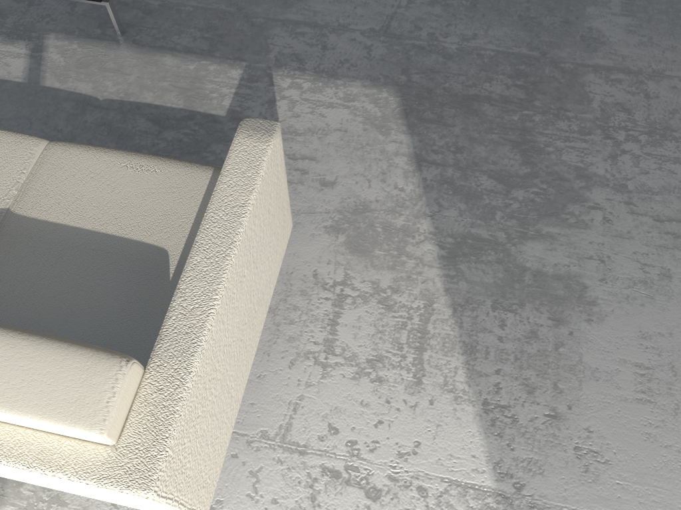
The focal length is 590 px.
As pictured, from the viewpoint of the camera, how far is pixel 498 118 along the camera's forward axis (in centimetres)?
208

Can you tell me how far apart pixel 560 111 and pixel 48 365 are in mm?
1836

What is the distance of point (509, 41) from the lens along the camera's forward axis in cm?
228

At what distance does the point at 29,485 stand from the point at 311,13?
6.21ft

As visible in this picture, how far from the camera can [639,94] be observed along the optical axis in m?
2.14

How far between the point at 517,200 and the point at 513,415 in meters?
0.70

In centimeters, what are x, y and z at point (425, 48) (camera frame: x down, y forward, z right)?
(-79, 225, 33)

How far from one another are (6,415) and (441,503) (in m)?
1.01

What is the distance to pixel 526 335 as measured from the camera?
1686 mm

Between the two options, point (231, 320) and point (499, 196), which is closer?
point (231, 320)

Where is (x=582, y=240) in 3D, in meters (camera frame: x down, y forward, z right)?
(-0.04, 1.84, 0.75)

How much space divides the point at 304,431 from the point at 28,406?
0.77 meters

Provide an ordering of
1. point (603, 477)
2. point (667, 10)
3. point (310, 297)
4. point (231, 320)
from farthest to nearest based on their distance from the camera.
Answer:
point (667, 10) → point (310, 297) → point (603, 477) → point (231, 320)

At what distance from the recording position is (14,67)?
7.21ft

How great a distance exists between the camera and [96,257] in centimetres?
137

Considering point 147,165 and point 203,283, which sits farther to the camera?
point 147,165

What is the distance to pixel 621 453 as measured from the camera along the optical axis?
5.01ft

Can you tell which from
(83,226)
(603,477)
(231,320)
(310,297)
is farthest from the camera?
(310,297)

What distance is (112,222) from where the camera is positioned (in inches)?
55.7

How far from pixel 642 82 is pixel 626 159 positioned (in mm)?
382

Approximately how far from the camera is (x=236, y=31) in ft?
7.54

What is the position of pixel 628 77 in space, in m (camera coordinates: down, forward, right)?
(-0.66, 2.19, 1.07)

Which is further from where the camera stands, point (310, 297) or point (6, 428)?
point (310, 297)
